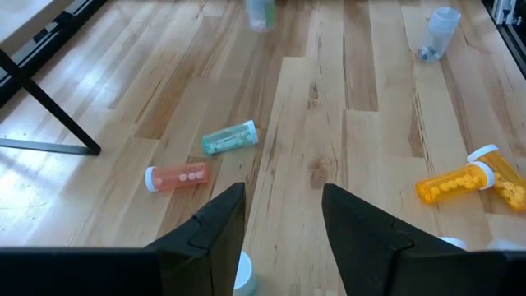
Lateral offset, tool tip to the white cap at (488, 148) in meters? right by 0.205
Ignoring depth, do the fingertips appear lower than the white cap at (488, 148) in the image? yes
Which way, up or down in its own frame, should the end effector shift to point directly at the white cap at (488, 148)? down
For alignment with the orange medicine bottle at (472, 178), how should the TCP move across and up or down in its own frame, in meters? right by 0.185; down by 0.054
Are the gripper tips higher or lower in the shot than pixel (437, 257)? higher
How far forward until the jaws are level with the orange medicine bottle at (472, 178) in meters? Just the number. 0.128
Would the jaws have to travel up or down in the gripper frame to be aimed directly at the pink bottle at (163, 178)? down
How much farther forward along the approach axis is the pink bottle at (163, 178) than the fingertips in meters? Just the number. 0.154
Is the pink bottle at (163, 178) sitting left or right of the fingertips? left
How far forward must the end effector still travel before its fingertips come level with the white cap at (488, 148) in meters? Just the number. 0.144
